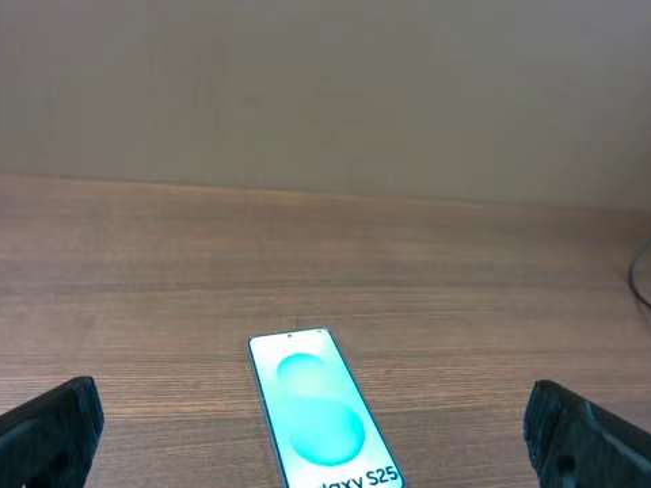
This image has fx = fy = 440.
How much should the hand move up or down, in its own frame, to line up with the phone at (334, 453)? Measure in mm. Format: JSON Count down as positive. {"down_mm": 167}
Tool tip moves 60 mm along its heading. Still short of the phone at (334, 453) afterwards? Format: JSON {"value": true}
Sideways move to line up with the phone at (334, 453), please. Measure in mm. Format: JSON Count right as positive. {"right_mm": 9}
